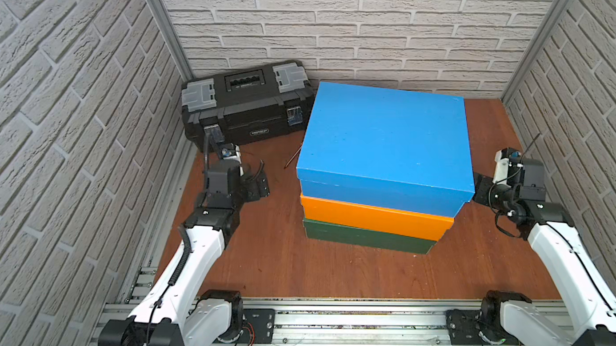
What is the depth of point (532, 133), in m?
1.12
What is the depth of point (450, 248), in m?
0.88
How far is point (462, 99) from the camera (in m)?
0.74
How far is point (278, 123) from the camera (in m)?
1.04
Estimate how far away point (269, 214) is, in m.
0.94
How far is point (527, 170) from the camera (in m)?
0.62
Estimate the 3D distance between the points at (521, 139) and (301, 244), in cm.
87.1
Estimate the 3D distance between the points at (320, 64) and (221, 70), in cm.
35.9
